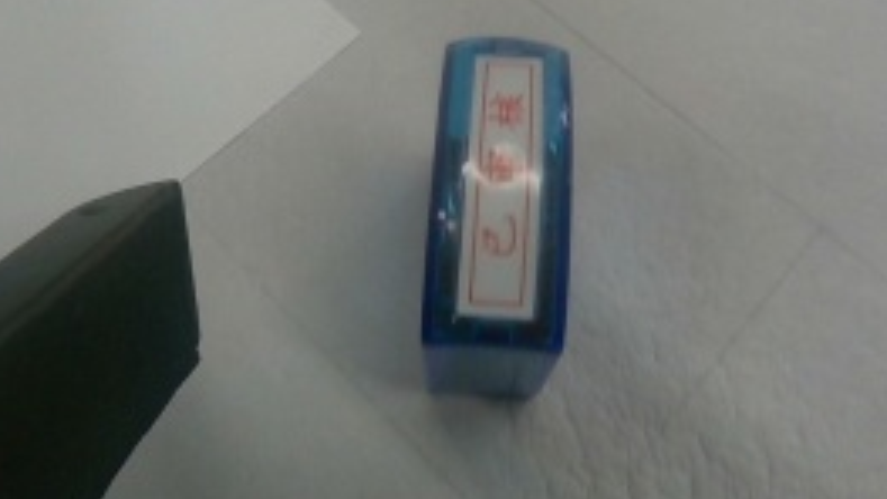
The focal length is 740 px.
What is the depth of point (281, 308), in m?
0.150
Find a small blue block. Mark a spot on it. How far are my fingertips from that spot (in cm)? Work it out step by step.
Where the fingertips would meet: at (545, 203), depth ~ 11.2 cm
Small blue block: at (500, 197), depth ~ 9.8 cm
Forward = object depth - fingertip depth = 9.8 - 11.2 = -1.4 cm
Right of the fingertips ~ -0.7 cm
Down from the fingertips ~ -0.2 cm
Distance = sqrt(forward**2 + right**2 + down**2) = sqrt((-1.4)**2 + (-0.7)**2 + (-0.2)**2) = 1.6 cm
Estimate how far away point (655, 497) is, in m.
0.138
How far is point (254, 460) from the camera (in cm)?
13.9
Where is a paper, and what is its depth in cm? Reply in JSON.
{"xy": [28, 59], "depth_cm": 17.1}
